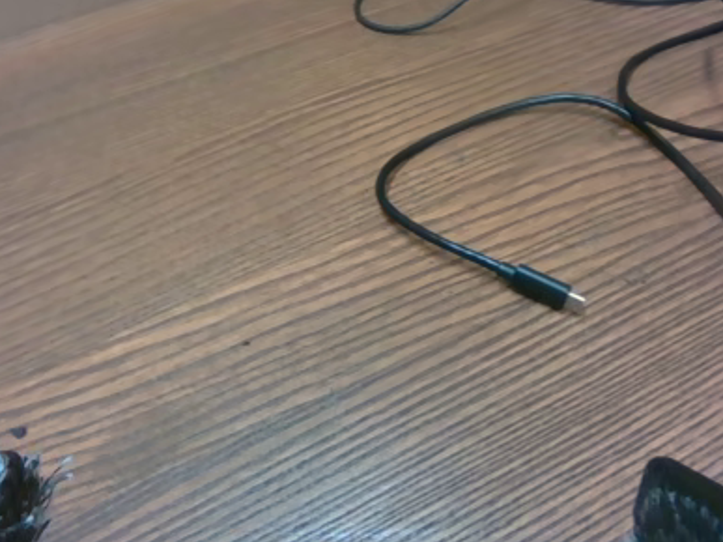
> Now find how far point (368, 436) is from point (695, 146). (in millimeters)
222 millimeters.
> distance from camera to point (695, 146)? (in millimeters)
306 millimeters.
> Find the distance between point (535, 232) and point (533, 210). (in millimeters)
15 millimeters.
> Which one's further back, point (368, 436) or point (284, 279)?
Point (284, 279).
